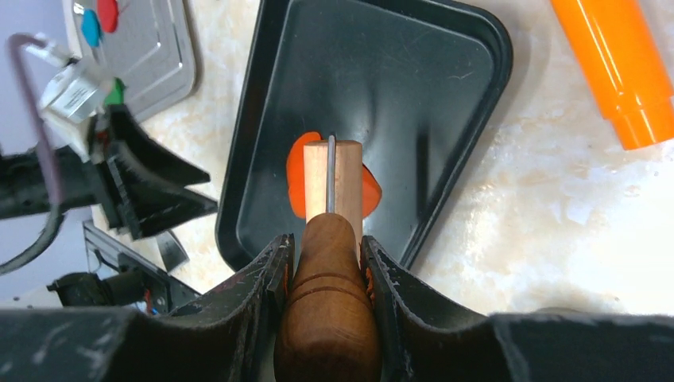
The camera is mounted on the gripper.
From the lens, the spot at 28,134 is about 0.711 m away.
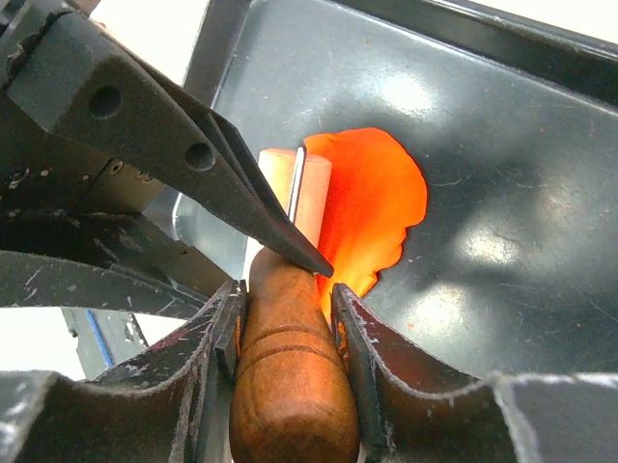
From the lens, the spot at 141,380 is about 0.067 m away.
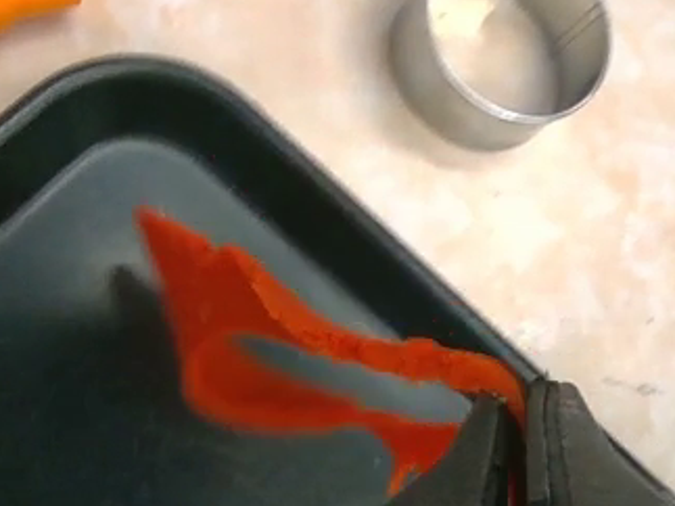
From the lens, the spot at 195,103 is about 0.274 m away.
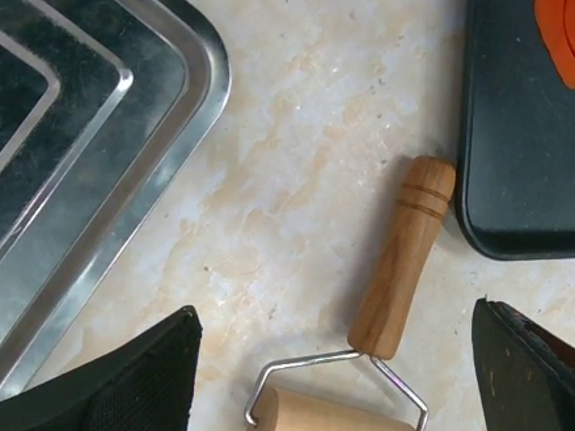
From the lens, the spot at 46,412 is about 0.080 m away.
